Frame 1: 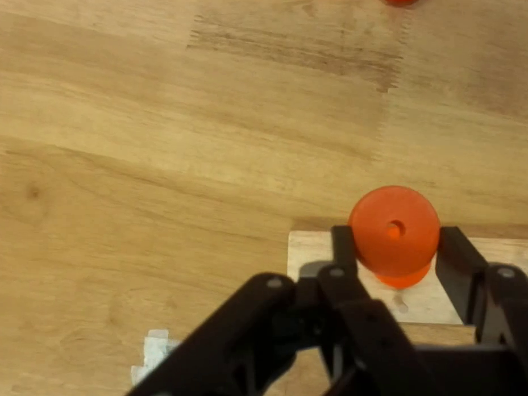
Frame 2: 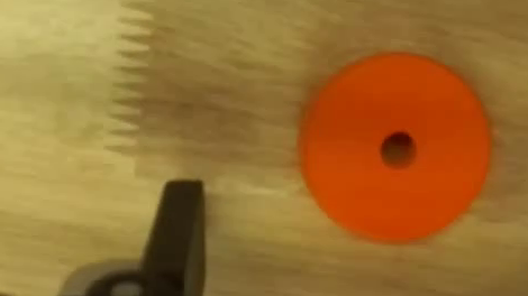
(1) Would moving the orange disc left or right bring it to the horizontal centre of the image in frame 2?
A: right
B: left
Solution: B: left
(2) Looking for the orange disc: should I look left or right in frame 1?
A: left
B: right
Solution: B: right
